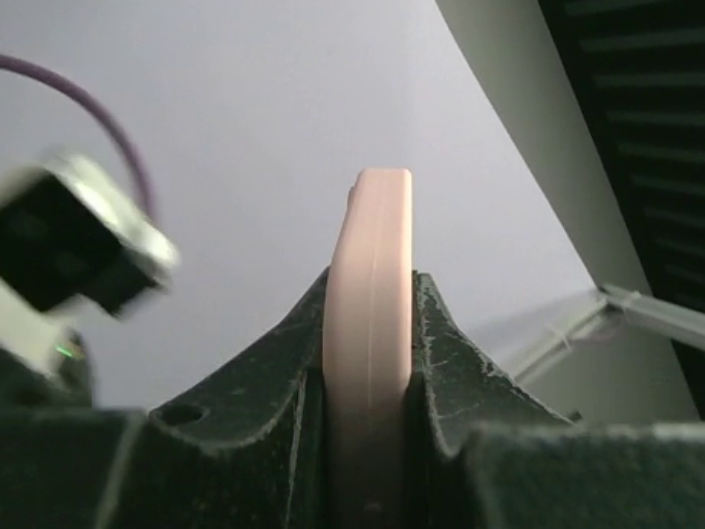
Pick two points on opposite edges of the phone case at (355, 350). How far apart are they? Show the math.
Physical span ≈ 1.2 cm
Endpoints: (321, 350), (410, 350)
Apparent span = 410 − 321 = 89 px
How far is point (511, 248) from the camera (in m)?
0.94
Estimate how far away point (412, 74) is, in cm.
88.0
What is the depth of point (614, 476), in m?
0.03
